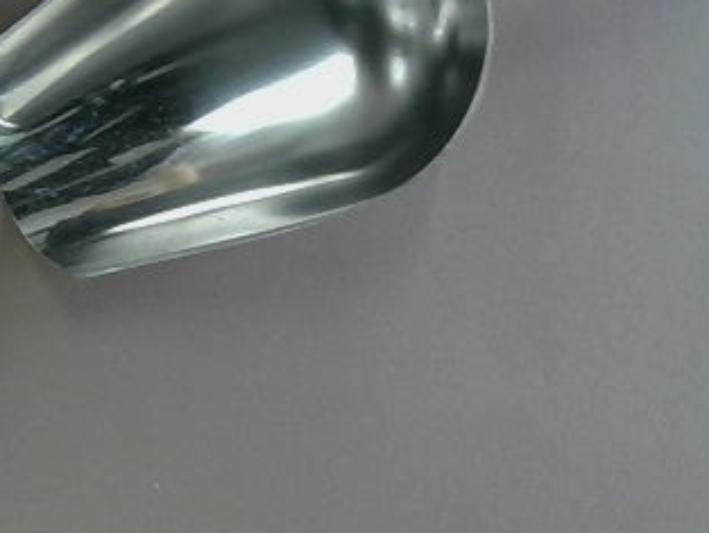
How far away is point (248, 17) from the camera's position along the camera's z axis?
29.2 cm

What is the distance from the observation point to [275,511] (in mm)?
324

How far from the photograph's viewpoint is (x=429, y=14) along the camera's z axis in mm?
295

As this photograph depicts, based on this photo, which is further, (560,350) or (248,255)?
(560,350)

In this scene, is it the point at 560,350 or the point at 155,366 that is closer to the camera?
the point at 155,366

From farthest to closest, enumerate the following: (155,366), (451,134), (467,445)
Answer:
(467,445) > (155,366) > (451,134)

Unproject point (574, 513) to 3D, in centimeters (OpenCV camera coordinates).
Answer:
(6.8, 7.8, 34.3)

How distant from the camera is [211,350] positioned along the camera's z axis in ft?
1.05

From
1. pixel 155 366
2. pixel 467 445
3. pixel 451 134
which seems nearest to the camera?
pixel 451 134

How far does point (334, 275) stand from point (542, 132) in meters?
0.08

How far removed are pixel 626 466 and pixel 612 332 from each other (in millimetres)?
43

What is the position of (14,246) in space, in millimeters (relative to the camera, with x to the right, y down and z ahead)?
(-102, -6, 307)

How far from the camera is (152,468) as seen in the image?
1.037 ft

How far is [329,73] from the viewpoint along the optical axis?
297 mm

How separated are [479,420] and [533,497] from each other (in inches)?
1.18

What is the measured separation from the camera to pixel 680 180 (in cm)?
34.9

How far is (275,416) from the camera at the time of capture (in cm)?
32.4

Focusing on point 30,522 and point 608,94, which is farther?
point 608,94

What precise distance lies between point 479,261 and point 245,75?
0.10m

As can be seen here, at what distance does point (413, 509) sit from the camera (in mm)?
333

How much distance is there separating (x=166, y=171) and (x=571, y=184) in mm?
129

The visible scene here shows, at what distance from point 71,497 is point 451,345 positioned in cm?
12.7

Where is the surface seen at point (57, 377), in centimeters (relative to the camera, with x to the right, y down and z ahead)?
(-9.0, 3.4, 31.0)
